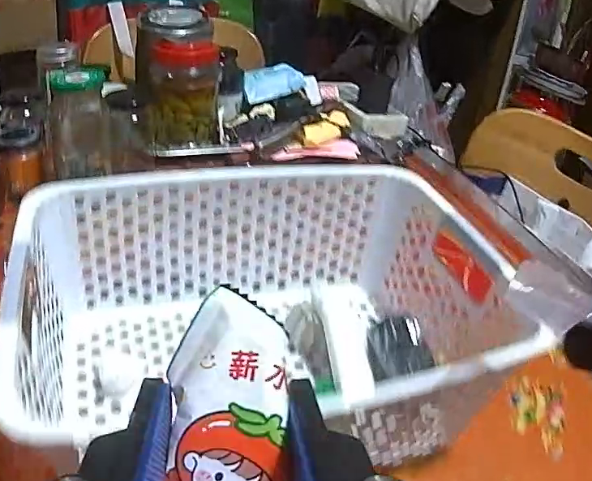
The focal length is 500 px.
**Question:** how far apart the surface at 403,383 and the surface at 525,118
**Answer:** 0.753 m.

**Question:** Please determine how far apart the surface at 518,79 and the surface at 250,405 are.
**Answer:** 2.438 m.

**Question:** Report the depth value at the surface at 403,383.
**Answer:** 0.223 m.

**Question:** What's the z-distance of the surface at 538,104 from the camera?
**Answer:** 2.032 m.

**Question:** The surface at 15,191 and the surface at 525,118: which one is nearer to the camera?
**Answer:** The surface at 15,191.

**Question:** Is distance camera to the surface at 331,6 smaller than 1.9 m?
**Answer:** Yes.

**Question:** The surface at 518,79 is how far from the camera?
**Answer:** 2.135 m.

